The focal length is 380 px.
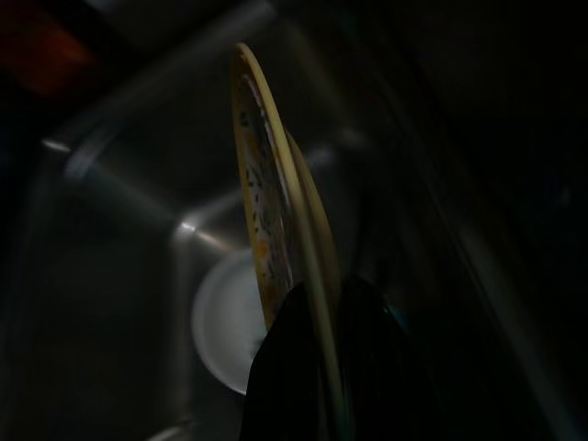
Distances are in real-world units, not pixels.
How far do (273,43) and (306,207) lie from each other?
0.34m

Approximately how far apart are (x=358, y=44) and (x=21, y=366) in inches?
16.06

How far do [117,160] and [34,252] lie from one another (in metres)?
0.14

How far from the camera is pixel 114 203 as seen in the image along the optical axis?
17.97 inches

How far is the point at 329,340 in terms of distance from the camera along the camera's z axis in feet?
0.27

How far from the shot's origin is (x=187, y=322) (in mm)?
467

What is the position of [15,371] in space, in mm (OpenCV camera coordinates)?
(-232, 124, 304)

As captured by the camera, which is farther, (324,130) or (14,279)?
(324,130)

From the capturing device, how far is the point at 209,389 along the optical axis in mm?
425

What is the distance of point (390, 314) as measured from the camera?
3.41 inches

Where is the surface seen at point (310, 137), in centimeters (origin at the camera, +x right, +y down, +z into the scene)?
(1.7, -10.6, 47.8)

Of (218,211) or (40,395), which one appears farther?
(218,211)

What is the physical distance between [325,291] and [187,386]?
0.40 m

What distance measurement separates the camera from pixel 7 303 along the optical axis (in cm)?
34.2

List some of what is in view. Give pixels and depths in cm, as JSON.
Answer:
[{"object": "plate", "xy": [265, 203], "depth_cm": 20.0}]

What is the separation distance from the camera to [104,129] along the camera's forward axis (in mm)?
421

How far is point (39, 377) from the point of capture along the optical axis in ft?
1.02

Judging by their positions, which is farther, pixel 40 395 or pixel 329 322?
pixel 40 395
